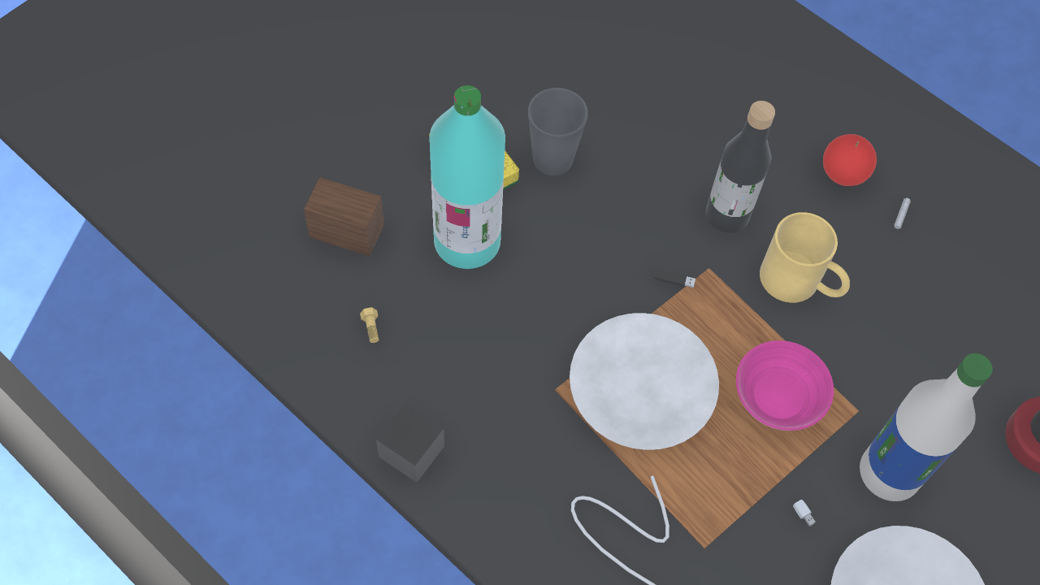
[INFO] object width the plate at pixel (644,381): 18 cm.
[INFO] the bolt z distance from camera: 161 cm.
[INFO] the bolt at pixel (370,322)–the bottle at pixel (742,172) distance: 50 cm.
